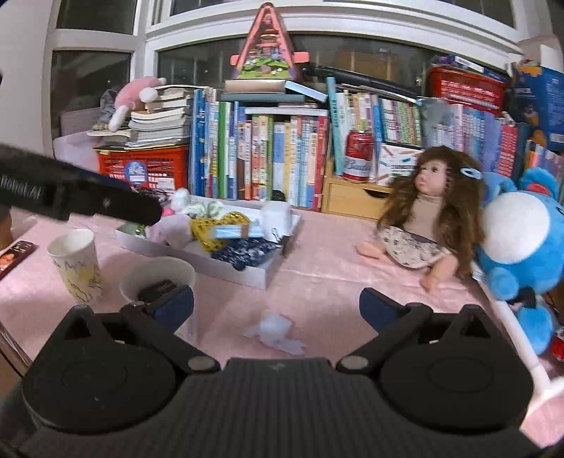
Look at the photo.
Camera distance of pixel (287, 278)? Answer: 385 mm
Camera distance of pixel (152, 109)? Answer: 633 mm
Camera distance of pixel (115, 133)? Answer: 617 mm
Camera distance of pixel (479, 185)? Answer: 333 mm
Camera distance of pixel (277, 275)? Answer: 390 mm
